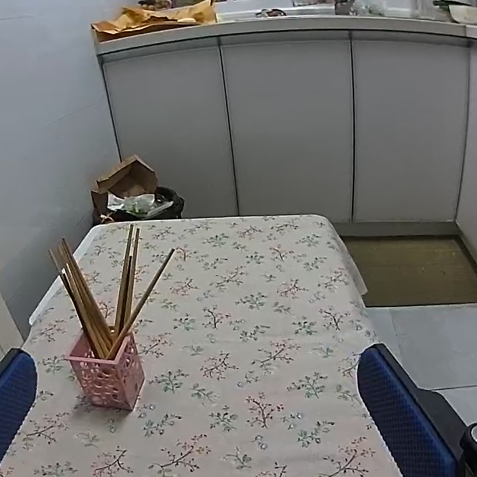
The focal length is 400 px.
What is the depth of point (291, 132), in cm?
123.3
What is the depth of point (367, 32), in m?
1.016
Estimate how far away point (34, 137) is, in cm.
92.3
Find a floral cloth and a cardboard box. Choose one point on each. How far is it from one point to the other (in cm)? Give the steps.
Floral cloth: at (250, 472), depth ≈ 41.5 cm
Cardboard box: at (131, 179), depth ≈ 127.8 cm
Difference across the image ≈ 55.0 cm
Depth difference = 127.8 - 41.5 = 86.3 cm
Straight-line distance = sqrt(difference across the image^2 + depth difference^2) = sqrt(55.0^2 + 86.3^2) = 102.3 cm
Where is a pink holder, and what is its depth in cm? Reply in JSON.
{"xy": [109, 381], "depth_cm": 50.1}
